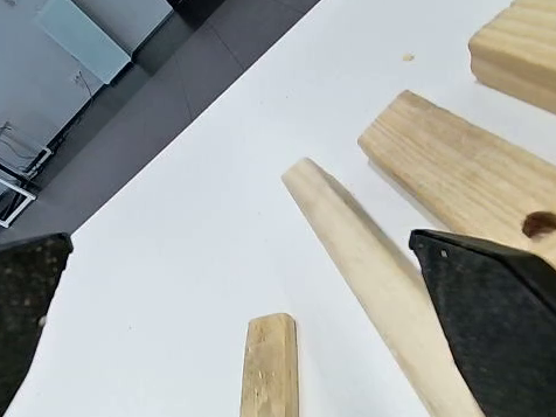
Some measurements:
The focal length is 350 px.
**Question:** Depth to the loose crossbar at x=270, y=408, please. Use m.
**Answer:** 0.14 m

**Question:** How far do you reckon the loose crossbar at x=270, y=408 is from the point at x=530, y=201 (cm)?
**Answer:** 12 cm

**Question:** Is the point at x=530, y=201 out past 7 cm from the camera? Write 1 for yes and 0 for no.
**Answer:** 1

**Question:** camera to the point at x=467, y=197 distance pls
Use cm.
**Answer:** 14 cm

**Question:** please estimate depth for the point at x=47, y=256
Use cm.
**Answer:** 8 cm

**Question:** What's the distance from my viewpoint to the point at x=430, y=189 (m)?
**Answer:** 0.15 m

